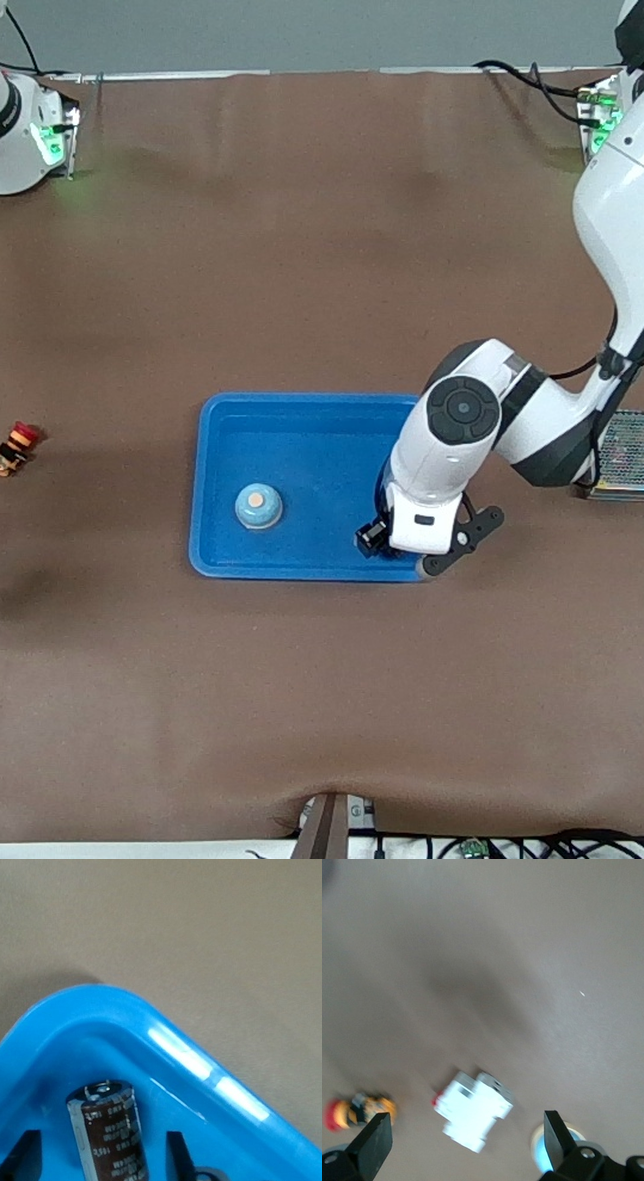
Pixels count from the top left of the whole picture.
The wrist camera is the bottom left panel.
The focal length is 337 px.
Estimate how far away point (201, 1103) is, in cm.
15.7
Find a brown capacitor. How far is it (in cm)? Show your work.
Location: (111, 1145)
Opposite edges: (78, 1148), (141, 1136)
Apparent span = sqrt((141 - 78)^2 + (1148 - 1136)^2) = 64 px
Real span: about 2.7 cm
Depth = focal length * real span / apparent span = 337 * 2.7 / 64 = 14.2 cm
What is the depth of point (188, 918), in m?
0.16
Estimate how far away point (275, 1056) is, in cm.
17.7
